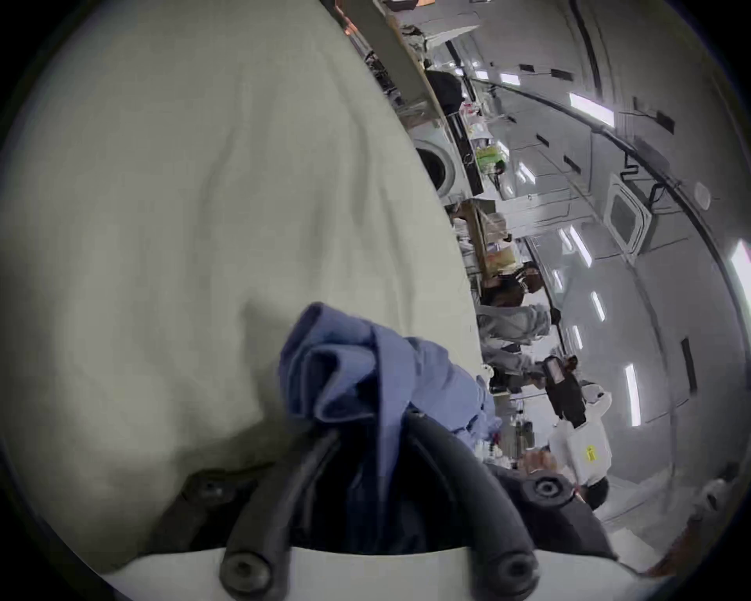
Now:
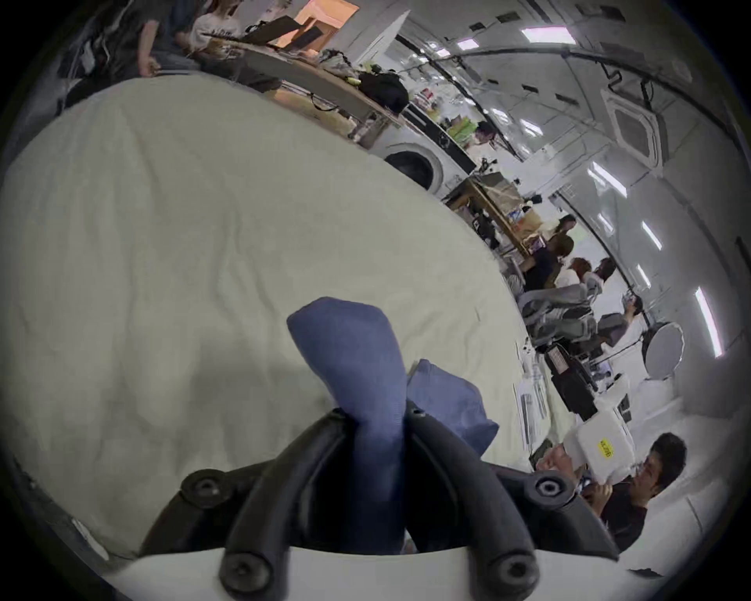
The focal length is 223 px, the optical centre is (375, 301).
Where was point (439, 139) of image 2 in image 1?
[465, 155]
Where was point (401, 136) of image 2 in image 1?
[434, 136]
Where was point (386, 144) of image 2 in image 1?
[418, 136]
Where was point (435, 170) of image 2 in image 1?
[447, 179]
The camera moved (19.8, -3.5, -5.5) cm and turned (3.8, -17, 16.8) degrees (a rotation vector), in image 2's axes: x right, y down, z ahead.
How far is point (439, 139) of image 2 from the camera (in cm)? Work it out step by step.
In image 1: (465, 155)
Lens distortion: too large to triangulate
Depth by eye ≈ 99.1 cm
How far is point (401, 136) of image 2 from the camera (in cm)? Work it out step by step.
In image 1: (434, 136)
Lens distortion: too large to triangulate
Depth by eye ≈ 98.8 cm
